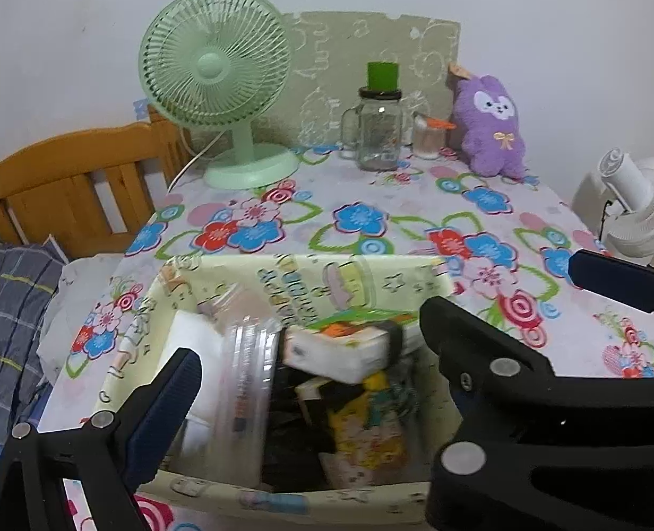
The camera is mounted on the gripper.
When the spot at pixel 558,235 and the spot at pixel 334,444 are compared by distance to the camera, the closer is the spot at pixel 334,444.
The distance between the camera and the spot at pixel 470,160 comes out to 58.7 centimetres.
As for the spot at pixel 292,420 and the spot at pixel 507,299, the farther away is the spot at pixel 507,299.
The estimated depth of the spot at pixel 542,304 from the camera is 29.8 centimetres.
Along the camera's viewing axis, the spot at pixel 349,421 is 16.3 centimetres out.
